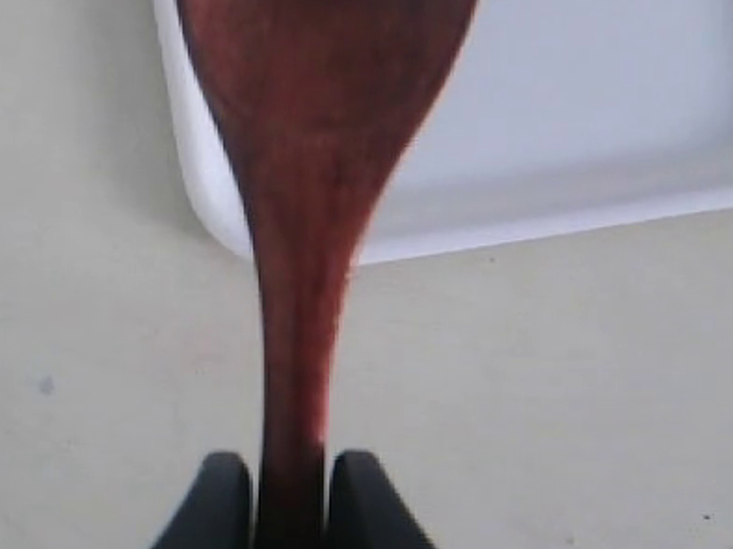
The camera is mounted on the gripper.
Depth of the spot at pixel (512, 23) from the viewer?
Answer:
About 28 centimeters.
Can you tell how far the spot at pixel (415, 354) is from the camera?
Answer:
About 27 centimeters.
Let me know the depth of the spot at pixel (201, 371).
Answer:
About 26 centimeters.
Measure the straight-line distance from the spot at pixel (512, 23) to the spot at pixel (201, 371).
Answer:
About 14 centimeters.
Depth to the spot at pixel (86, 51), please.
Answer:
About 26 centimeters.
From this vantage point, how far off is the spot at pixel (69, 172)?
Answer:
About 26 centimeters.
How far is the spot at pixel (380, 244) from where the picture was taken?
Answer:
About 26 centimeters.
